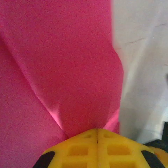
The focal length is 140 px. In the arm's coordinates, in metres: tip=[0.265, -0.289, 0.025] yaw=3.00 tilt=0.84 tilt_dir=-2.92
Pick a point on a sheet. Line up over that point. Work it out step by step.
Sheet: pixel (56, 63)
Going straight down, the gripper lands at: (93, 134)
Gap right in the image ≈ -0.026 m
Gap up in the image ≈ 0.050 m
Image right, in the arm's axes = (cos(yaw), sin(yaw)) = (cos(3.00), sin(3.00)) = (-0.990, 0.141)
Image up, in the arm's axes = (-sin(yaw), cos(yaw)) = (-0.141, -0.990)
Move = gap right × image right + gap up × image up = -0.026 × (-0.990, 0.141) + 0.050 × (-0.141, -0.990) = (0.019, -0.053) m
Goal = tip + move = (0.265, -0.289) + (0.019, -0.053) = (0.284, -0.342) m
Length of the move = √(0.019² + (-0.053)²) = 0.056 m
Lined up before moving (within 0.02 m)? 0.056 ≥ 0.02, so no
